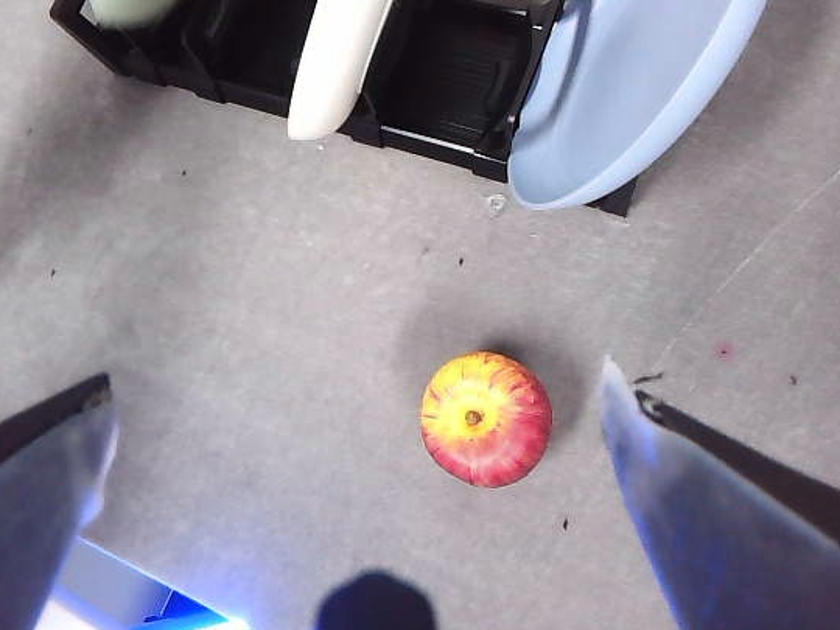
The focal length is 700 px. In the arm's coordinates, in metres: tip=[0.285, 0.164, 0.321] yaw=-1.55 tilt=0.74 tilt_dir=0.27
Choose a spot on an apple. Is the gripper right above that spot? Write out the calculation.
Apple: at (486, 417)
Spot straight below the gripper: (473, 471)
Error right in the picture ≈ 0.011 m
Error up in the picture ≈ 0.024 m
Picture right, in the arm's axes = (cos(yaw), sin(yaw)) = (cos(-1.55), sin(-1.55)) = (0.021, -1.000)
Picture up, in the arm's axes = (-sin(yaw), cos(yaw)) = (1.000, 0.021)
Move = error right × picture right + error up × picture up = 0.011 × (0.021, -1.000) + 0.024 × (1.000, 0.021) = (0.024, -0.010) m
Goal = tip + move = (0.285, 0.164) + (0.024, -0.010) = (0.309, 0.154) m
Distance to move = √(0.024² + (-0.010)²) = 0.026 m
Lined up (within 0.02 m)? 0.026 ≥ 0.02, so no
